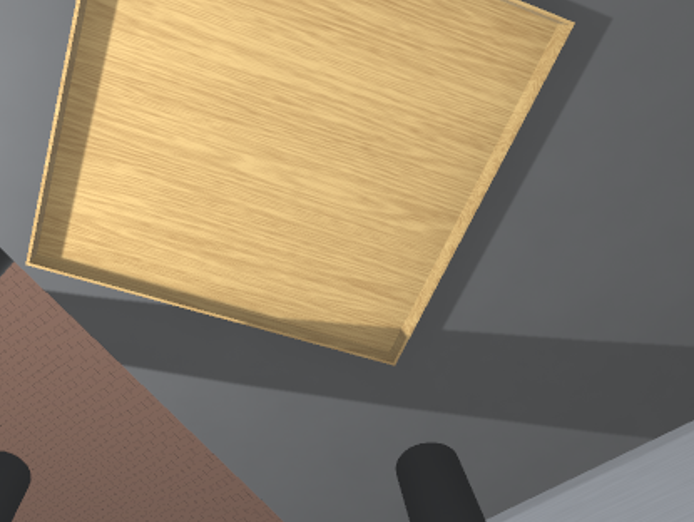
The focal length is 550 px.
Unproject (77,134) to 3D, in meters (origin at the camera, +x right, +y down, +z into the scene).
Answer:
(-0.188, -0.088, 0.356)

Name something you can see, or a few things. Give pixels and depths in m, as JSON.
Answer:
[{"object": "tray", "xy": [275, 111], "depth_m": 0.370}]

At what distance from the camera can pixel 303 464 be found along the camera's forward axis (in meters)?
0.532

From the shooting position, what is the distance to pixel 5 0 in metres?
0.313

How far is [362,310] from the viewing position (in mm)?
457

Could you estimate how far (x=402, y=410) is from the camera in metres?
0.517

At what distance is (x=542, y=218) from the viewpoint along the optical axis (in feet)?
1.458

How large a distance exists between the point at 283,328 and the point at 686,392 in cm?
37.6

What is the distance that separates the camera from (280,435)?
0.512 metres

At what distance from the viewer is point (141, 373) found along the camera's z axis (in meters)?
0.460

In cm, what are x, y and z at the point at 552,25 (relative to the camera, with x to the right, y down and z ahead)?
(13.5, -15.7, 37.3)

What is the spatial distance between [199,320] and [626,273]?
0.349 meters

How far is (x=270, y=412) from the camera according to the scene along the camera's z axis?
1.633 feet
